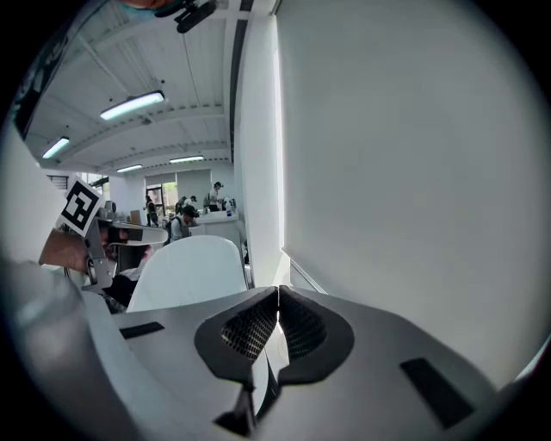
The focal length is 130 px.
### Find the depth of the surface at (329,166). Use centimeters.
around 31.1 cm

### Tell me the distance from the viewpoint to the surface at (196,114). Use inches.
around 82.4 in

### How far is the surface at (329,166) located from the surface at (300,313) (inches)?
around 13.1 in

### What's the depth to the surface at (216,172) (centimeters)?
around 431.0 cm

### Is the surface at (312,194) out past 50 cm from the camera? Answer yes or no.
no

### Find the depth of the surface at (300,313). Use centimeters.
around 7.5 cm

